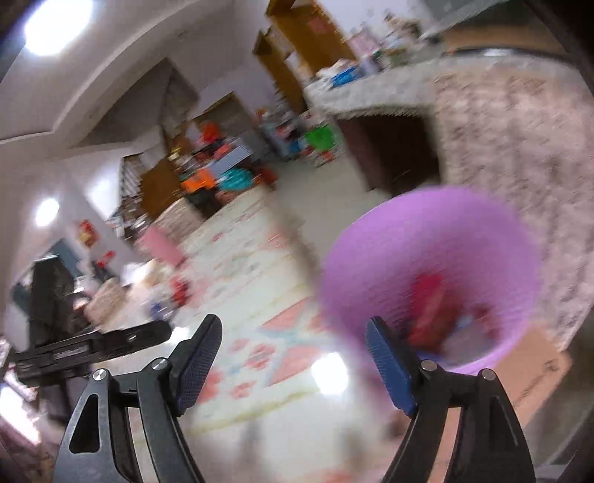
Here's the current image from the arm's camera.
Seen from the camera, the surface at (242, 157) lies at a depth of 279.4 centimeters.
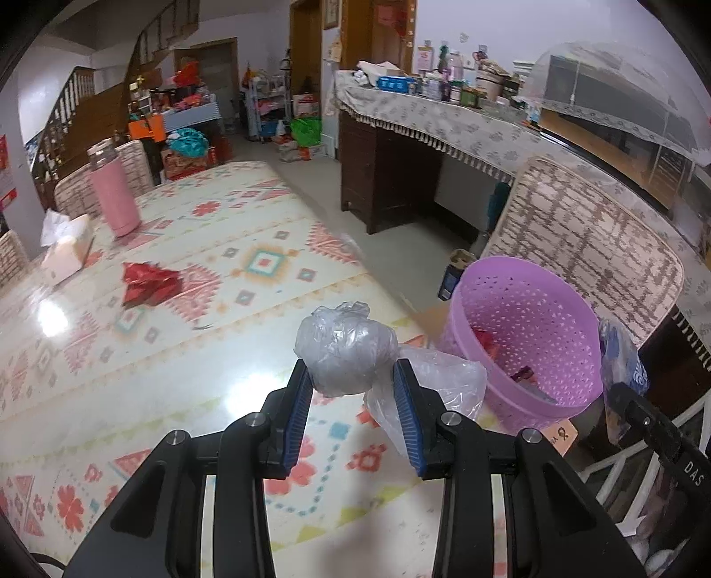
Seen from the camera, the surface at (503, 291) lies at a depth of 34.0 centimeters.
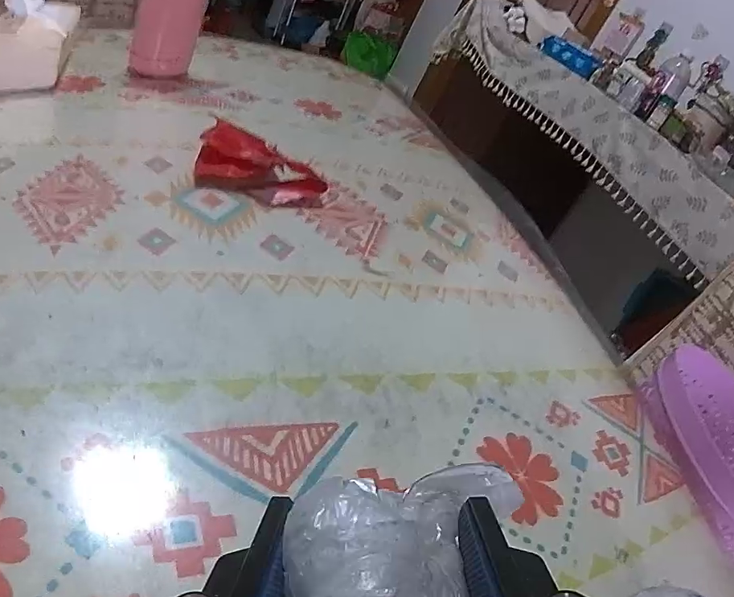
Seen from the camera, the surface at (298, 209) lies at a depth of 33.2 centimeters.
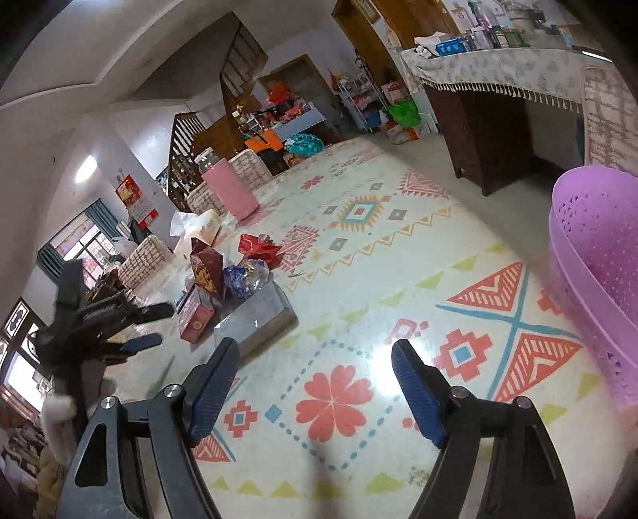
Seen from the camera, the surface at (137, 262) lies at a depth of 90.9 centimeters.
